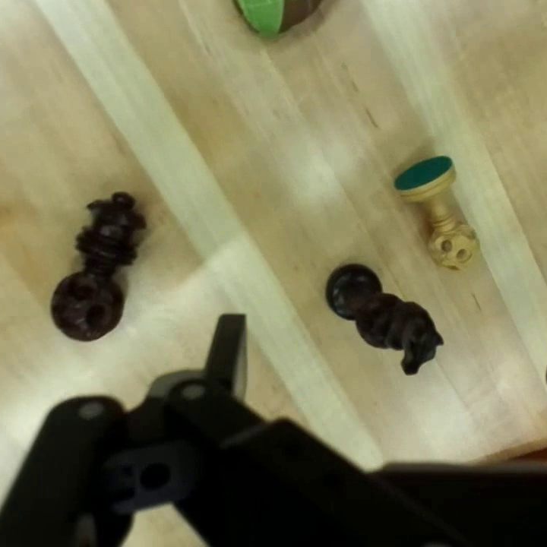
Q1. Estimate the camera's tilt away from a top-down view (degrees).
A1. 16°.

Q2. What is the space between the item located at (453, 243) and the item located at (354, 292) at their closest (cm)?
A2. 2.9 cm.

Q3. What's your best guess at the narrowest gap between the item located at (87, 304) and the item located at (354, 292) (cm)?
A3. 9.5 cm.

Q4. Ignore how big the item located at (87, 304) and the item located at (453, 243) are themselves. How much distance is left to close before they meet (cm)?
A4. 12.0 cm.

